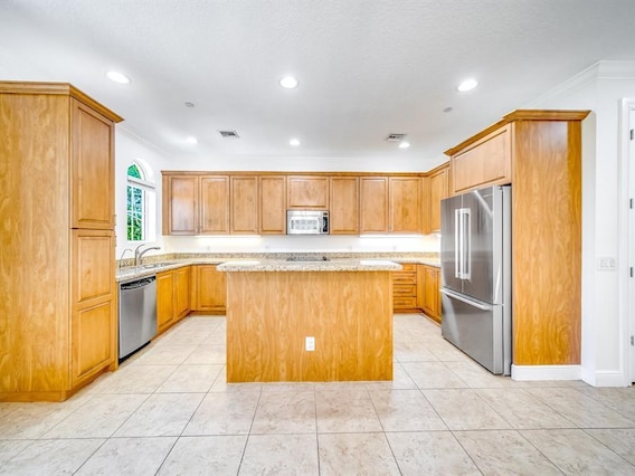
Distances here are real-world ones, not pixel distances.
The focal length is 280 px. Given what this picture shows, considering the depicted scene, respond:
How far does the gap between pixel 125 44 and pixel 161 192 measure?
10.9 ft

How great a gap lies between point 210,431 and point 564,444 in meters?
2.41

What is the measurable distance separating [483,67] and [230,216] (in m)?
4.32

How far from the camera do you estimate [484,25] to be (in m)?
2.08

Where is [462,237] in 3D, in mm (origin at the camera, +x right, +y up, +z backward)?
(1692, 7, -3303)

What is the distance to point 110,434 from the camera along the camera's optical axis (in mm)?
1978

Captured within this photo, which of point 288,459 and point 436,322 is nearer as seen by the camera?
point 288,459

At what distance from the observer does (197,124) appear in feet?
13.0

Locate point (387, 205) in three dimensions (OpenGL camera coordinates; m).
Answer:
(1.35, 0.64, -5.47)

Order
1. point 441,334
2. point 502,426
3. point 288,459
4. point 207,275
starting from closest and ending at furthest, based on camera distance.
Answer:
point 288,459 → point 502,426 → point 441,334 → point 207,275

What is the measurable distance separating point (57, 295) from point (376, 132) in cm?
420

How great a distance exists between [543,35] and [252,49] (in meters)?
2.31

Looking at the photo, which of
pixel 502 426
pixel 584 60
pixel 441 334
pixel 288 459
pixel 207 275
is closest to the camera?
pixel 288 459

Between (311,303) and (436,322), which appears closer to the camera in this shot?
(311,303)

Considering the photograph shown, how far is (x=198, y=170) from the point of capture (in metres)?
5.48

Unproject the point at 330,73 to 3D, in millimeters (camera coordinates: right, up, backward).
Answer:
(123, 1585, -2704)

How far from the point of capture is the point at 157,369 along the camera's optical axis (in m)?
2.98

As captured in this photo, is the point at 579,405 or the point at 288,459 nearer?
the point at 288,459

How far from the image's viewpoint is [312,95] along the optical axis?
315 cm

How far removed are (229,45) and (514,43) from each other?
2.31m

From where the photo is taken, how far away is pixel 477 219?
3.05 meters

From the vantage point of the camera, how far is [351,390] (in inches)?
100

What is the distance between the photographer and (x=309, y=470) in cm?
166
